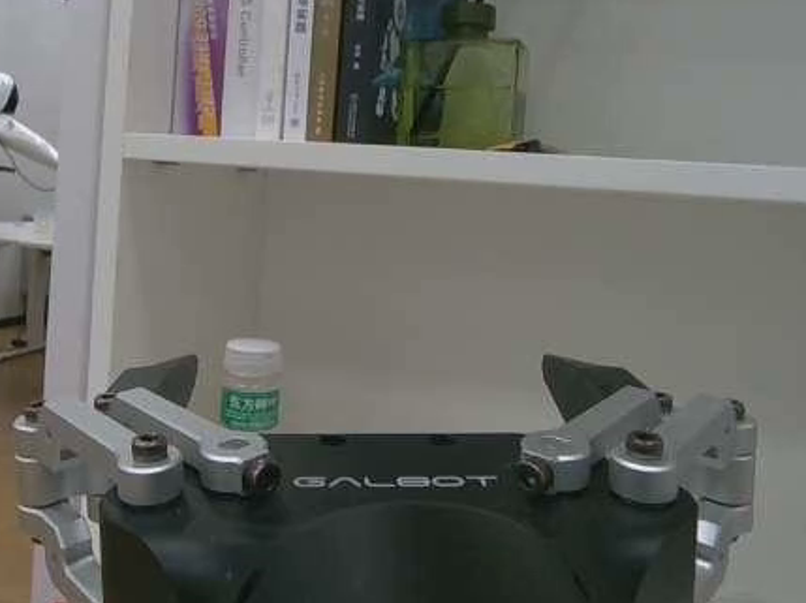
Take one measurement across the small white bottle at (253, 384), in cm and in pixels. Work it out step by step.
Real span ~ 3.9 cm
Edges: (223, 383), (279, 386)
Span in pixels = sqrt((279 - 223)**2 + (386 - 383)**2) = 56 px
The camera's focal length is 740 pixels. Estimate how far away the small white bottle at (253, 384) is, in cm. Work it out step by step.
Distance from the camera = focal length * real span / span in pixels = 740 * 3.9 / 56 = 51.5 cm
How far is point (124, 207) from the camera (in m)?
0.52
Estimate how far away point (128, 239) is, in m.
0.53
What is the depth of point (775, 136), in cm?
59.2
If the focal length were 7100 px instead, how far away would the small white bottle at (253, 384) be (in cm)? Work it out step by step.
Distance from the camera = focal length * real span / span in pixels = 7100 * 3.9 / 56 = 494.5 cm
